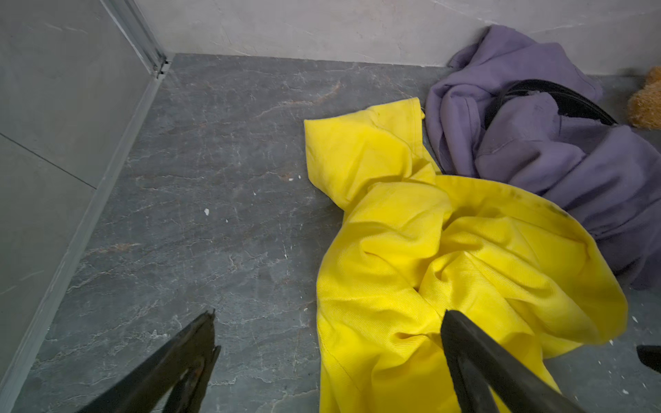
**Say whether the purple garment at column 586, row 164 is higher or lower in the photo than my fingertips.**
Higher.

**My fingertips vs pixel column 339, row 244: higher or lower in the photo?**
Lower.

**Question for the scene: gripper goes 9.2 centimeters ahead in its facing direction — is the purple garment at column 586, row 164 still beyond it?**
yes

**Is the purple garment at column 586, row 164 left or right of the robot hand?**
Right.

